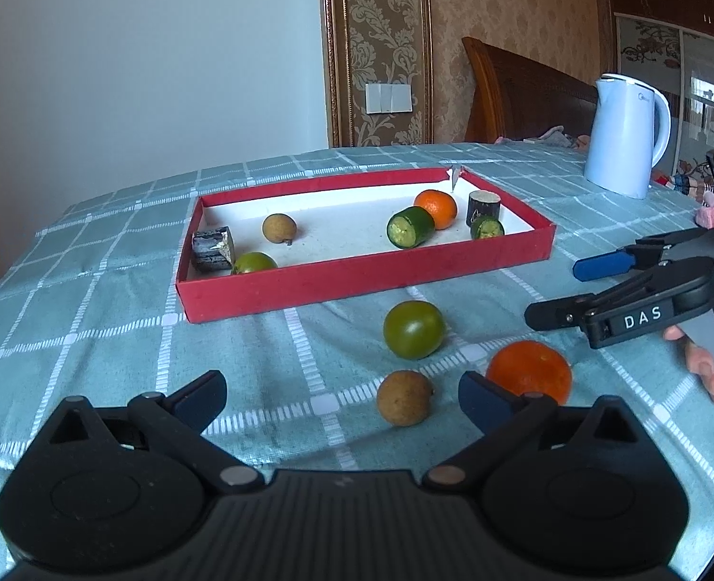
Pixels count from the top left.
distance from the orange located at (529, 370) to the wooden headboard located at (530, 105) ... 157.1 centimetres
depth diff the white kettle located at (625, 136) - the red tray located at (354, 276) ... 23.2 centimetres
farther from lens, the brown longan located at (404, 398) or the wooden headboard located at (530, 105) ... the wooden headboard
